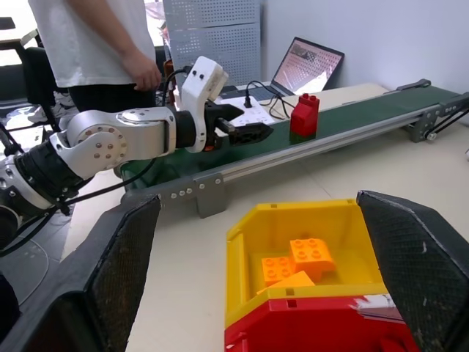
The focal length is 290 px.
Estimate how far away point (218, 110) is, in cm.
39.7
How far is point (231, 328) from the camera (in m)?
0.237
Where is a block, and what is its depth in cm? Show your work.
Position in the image: (310, 256)
Edges: (291, 262), (332, 259)
Apparent size = √((332 − 291)² + (262 − 259)²) = 41 px
Actual size ≈ 4.3 cm
Depth = focal length × actual size ÷ apparent size = 290 × 4.3 ÷ 41 = 30.4 cm
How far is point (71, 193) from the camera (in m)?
0.332
